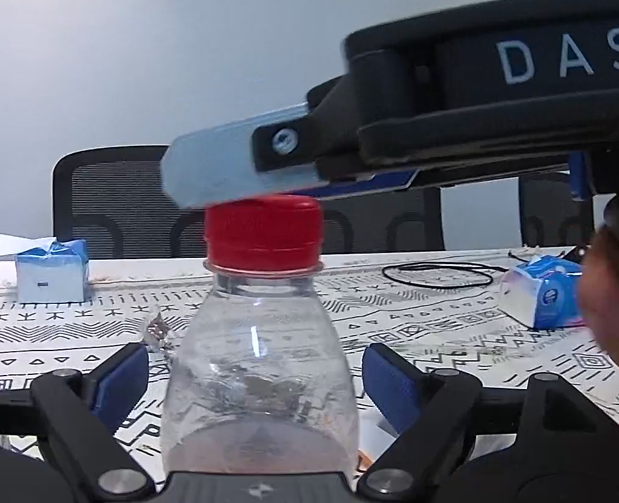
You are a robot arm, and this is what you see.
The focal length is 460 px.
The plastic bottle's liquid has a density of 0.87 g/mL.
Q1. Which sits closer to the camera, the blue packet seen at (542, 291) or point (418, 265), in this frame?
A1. the blue packet seen at (542, 291)

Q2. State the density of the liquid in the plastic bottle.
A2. 0.87 g/mL

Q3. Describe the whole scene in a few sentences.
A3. A clear plastic bottle with a red cap stands on a table covered with a black-and-white patterned cloth, between the jaws of a gripper. Another black robotic gripper reaches in from the upper right, just above the cap. Blue and white packs, a black cable and dark mesh-backed chairs are in the background.

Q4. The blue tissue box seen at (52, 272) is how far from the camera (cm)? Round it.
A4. approx. 57 centimetres

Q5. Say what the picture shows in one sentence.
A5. A red-capped plastic bottle sits between gripper jaws on a patterned tablecloth while a second black gripper reaches over its cap.

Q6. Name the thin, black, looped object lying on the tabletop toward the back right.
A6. It is a black cable.

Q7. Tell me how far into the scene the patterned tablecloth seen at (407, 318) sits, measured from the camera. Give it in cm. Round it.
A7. approx. 60 centimetres

